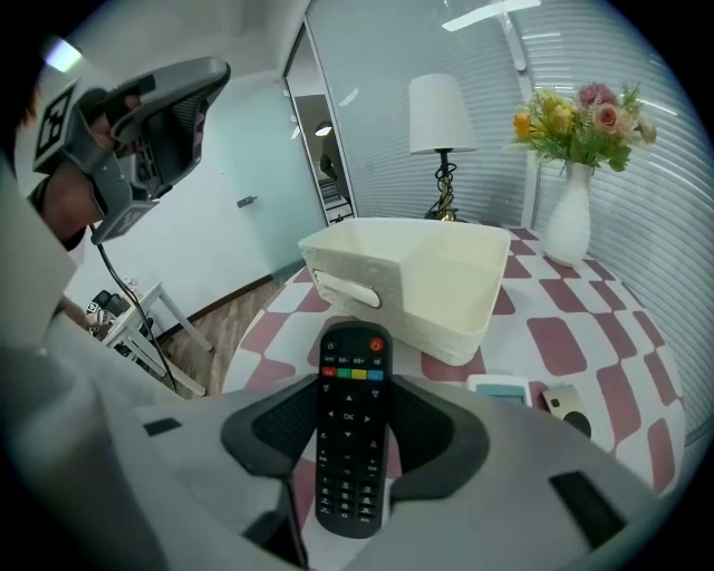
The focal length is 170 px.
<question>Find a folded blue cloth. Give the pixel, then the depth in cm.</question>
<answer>I don't see the folded blue cloth anywhere in the frame.</answer>
<question>Range to the box?</question>
<answer>It's about 17.6cm away.</answer>
<question>Is the camera closer to the point at (372, 271) than to the point at (256, 267)? Return a boolean.</question>
<answer>True</answer>
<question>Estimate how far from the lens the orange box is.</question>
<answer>I don't see any orange box in this image.</answer>
<question>Locate a black remote control with one point.</question>
<answer>(354, 447)</answer>
